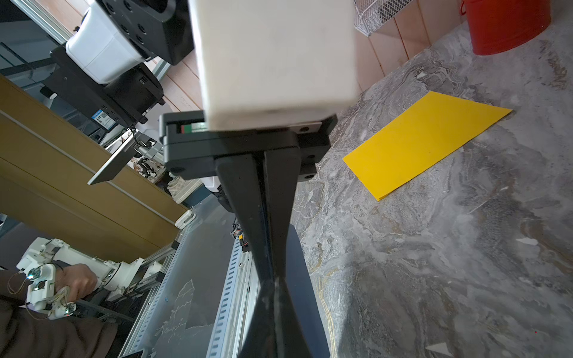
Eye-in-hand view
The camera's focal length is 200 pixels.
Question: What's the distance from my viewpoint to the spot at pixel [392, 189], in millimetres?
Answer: 332

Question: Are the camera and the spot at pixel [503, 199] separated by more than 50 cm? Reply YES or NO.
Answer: NO

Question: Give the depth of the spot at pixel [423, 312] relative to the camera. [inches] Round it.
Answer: 9

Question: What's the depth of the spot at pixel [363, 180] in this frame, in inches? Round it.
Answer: 15

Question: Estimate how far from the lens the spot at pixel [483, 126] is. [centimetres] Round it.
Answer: 29

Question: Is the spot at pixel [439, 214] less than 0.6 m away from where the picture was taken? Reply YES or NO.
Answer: YES

